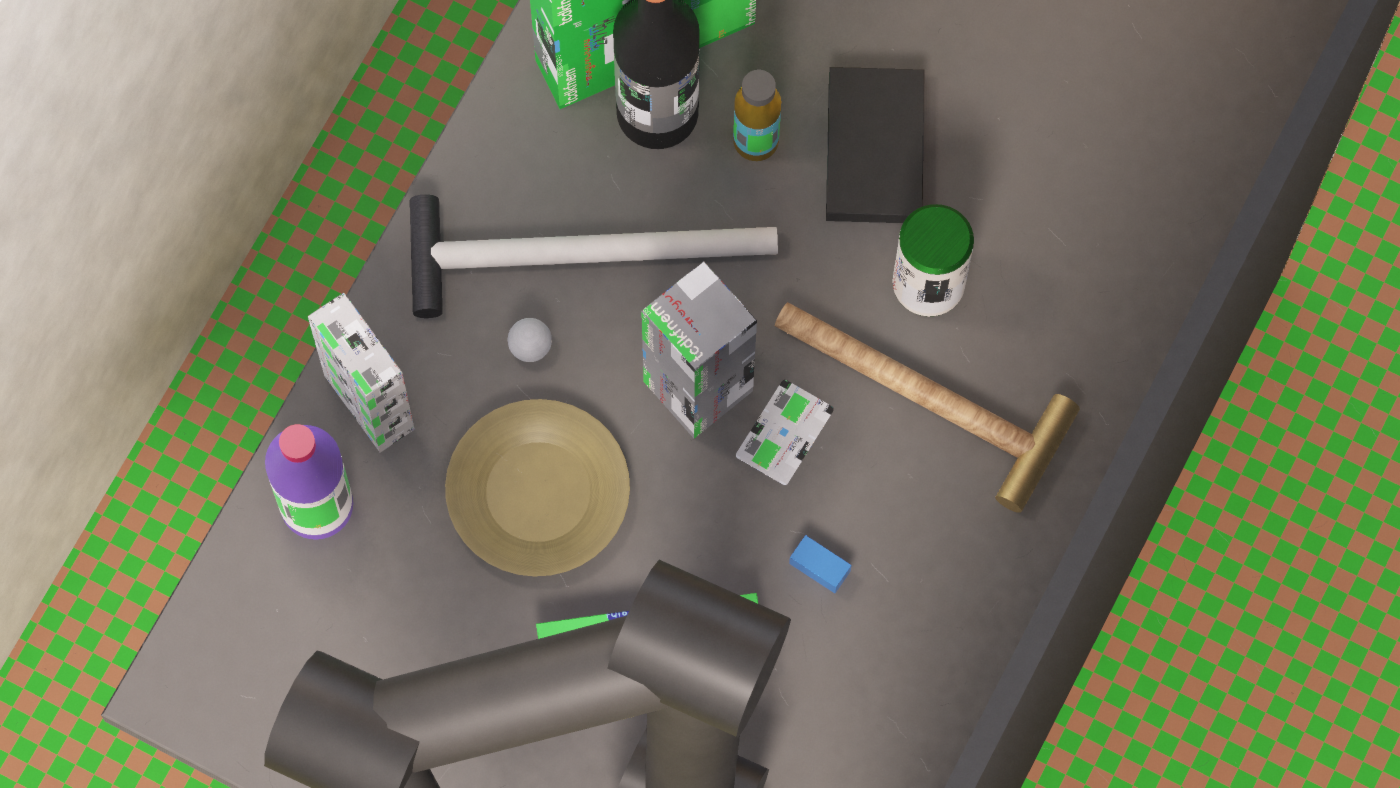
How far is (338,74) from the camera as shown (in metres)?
4.473

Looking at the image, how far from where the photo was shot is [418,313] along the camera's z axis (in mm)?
3553

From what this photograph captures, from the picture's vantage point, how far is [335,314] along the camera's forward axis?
3391 millimetres

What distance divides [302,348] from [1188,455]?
39.33 inches

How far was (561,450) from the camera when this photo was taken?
352.5 cm

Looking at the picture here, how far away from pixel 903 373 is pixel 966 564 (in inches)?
7.12

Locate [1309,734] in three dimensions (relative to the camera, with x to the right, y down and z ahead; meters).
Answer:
(0.667, 0.373, 4.304)

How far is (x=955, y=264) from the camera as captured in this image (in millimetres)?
3456

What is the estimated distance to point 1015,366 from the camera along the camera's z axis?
3.556 meters

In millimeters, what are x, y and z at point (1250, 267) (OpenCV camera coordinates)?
(453, -104, 3233)

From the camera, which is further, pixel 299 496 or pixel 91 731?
pixel 91 731

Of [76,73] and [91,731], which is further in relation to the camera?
[91,731]

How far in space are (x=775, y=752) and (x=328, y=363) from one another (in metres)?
0.521

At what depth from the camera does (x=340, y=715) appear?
9.633ft

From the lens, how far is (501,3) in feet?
14.977

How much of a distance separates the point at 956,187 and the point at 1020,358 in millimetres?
174

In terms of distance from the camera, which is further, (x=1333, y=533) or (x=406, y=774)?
(x=1333, y=533)
